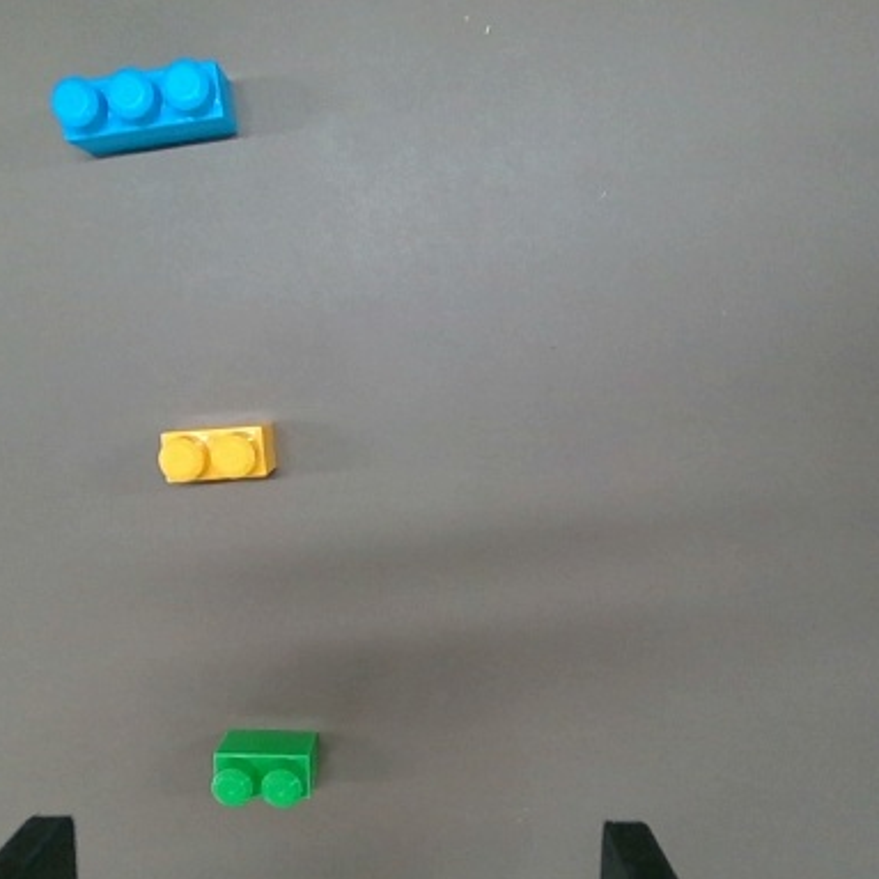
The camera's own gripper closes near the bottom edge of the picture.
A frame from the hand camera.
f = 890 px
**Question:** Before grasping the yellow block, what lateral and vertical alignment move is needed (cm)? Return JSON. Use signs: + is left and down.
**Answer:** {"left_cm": 11.5, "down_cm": -6.0}

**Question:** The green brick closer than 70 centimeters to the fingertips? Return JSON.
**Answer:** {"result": true}

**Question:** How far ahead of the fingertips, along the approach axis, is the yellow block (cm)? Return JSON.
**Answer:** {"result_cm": 37.5}

